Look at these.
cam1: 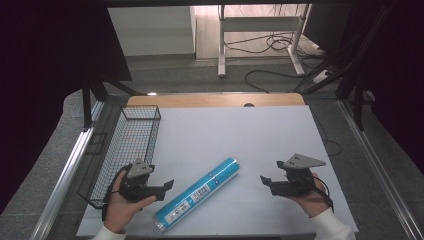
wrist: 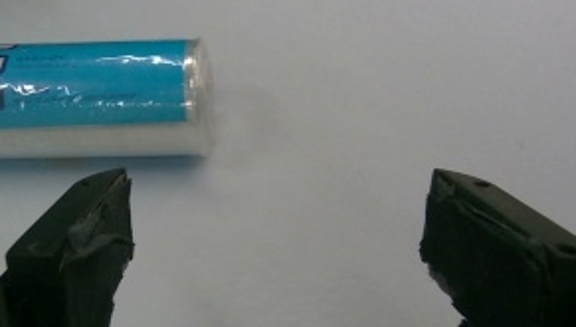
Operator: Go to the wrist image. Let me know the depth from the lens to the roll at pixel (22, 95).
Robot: Looks like 7.2 inches.
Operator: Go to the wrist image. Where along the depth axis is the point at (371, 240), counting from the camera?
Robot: 8.1 inches or so.
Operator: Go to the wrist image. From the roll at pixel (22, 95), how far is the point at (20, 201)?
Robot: 2.2 inches or so.
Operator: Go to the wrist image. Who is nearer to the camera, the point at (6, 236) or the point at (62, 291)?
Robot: The point at (62, 291), by the look of it.
